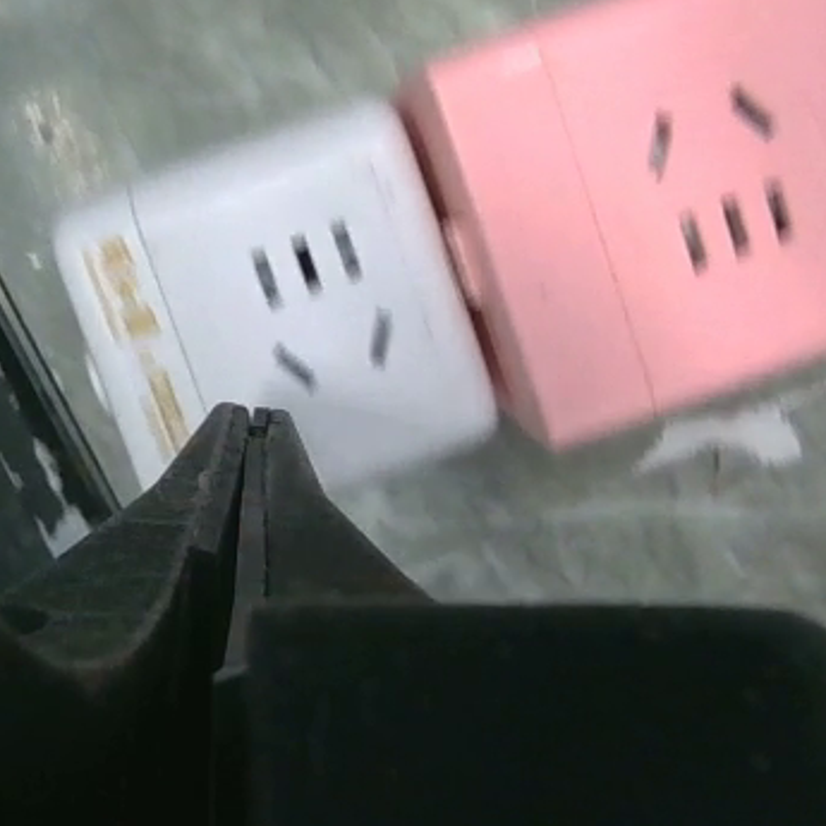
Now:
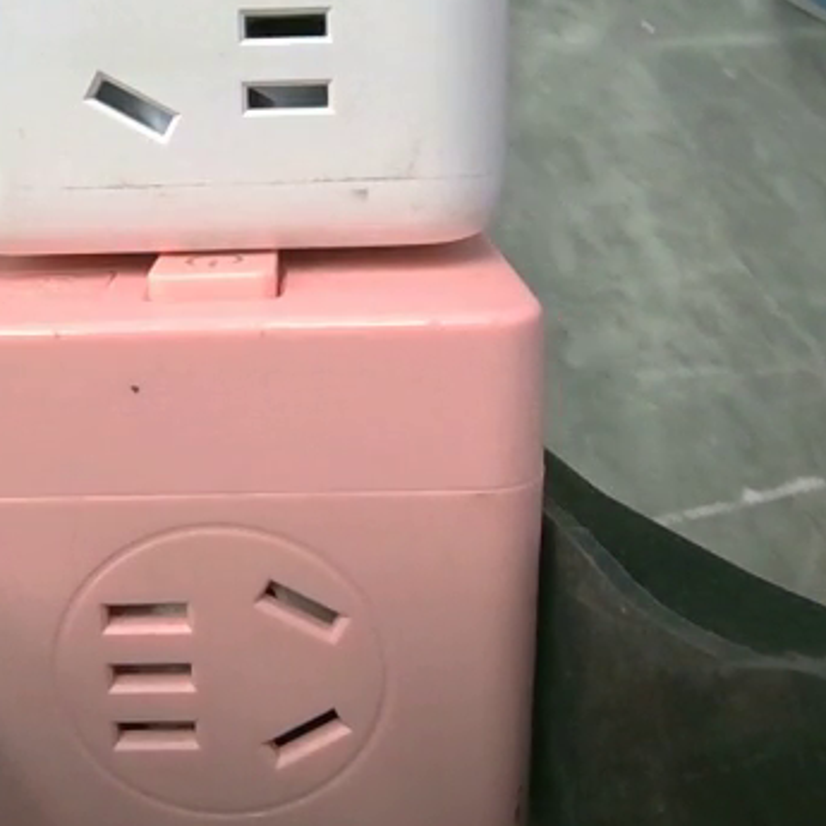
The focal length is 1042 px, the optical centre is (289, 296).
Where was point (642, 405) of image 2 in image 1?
hidden
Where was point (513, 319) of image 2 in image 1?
moved
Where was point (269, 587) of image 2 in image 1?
moved
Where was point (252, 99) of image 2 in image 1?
moved
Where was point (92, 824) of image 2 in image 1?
moved
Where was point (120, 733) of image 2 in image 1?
moved
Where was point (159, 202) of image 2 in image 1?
moved
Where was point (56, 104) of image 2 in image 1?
moved
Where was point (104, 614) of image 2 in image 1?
moved
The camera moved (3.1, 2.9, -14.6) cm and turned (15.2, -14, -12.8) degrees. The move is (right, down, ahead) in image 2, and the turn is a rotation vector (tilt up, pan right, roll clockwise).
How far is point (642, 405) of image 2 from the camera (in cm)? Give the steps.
Same point in image 1: hidden, so can't triangulate
Depth ~ 31.3 cm
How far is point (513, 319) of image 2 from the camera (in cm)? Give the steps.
Same point in image 1: it moved, so can't triangulate
Depth ~ 9.0 cm
